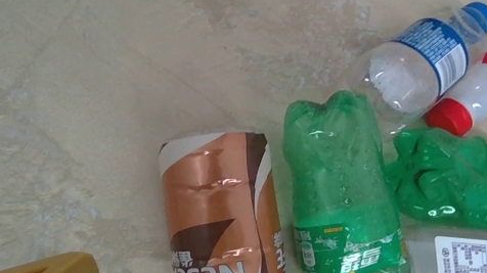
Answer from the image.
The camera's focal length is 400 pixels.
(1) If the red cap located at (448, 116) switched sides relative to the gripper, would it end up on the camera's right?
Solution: no
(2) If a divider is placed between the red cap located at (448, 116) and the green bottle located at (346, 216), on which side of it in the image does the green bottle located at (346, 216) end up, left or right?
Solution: left
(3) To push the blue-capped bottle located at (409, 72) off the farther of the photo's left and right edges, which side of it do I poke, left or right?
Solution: right
